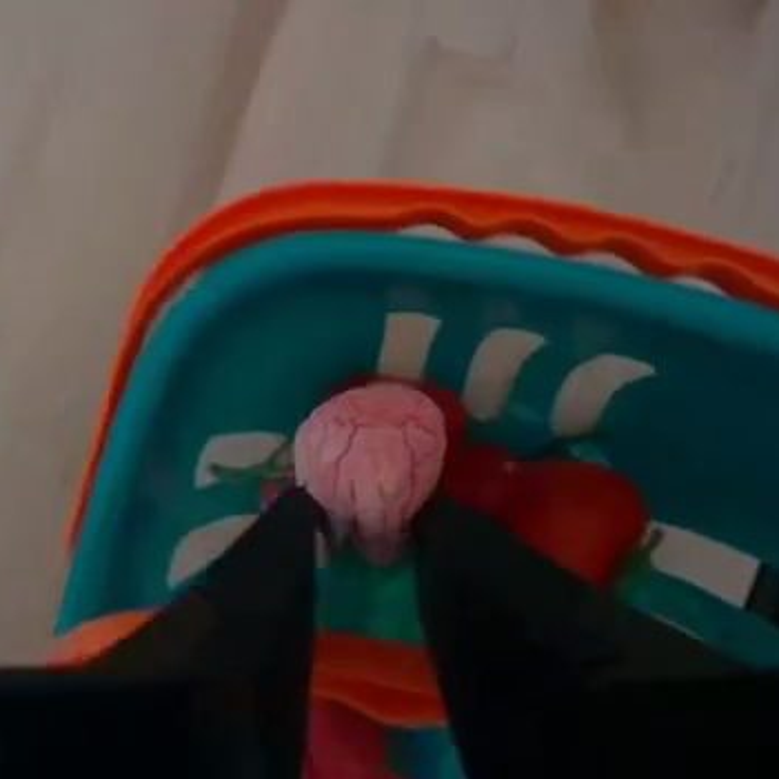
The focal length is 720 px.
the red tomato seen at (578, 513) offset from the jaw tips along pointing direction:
7.4 centimetres
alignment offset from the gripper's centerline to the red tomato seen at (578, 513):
right 6.4 centimetres / down 3.7 centimetres
